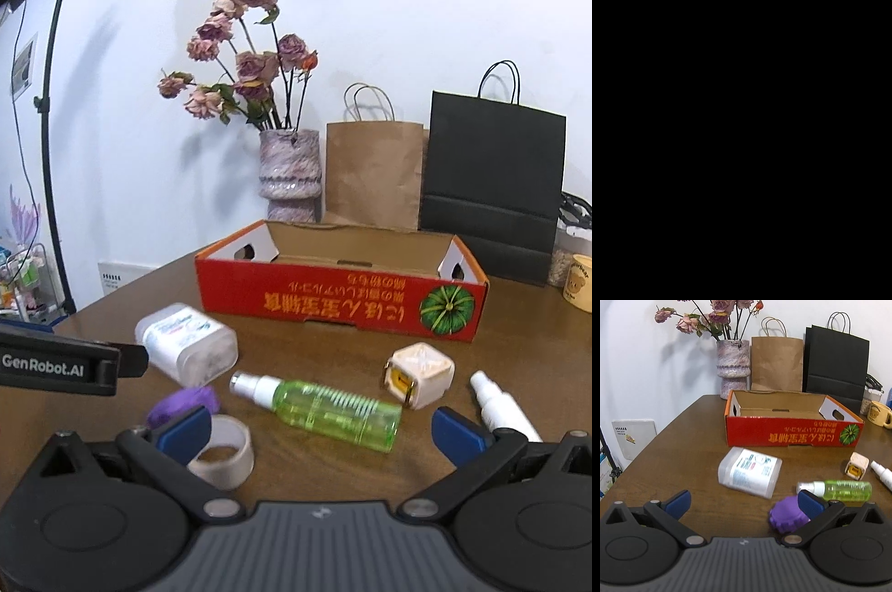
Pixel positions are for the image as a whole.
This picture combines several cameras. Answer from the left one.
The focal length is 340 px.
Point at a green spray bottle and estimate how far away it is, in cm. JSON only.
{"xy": [331, 410], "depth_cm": 22.2}
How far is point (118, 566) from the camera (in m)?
0.04
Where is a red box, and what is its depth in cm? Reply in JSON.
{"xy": [344, 296], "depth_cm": 35.7}
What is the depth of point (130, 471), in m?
0.07
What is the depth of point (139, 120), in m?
0.80
